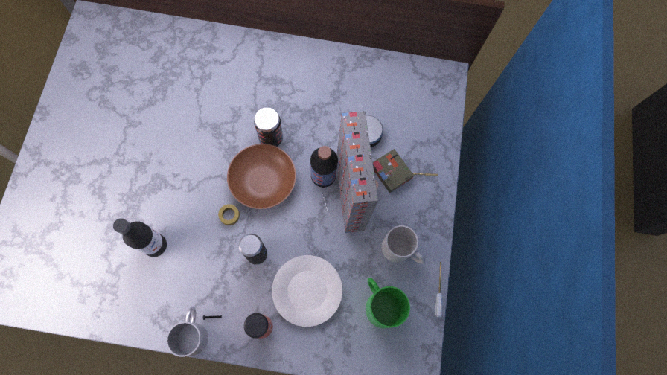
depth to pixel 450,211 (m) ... 1.30
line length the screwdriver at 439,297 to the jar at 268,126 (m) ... 0.59
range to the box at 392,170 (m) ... 1.30
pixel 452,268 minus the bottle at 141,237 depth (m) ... 0.58
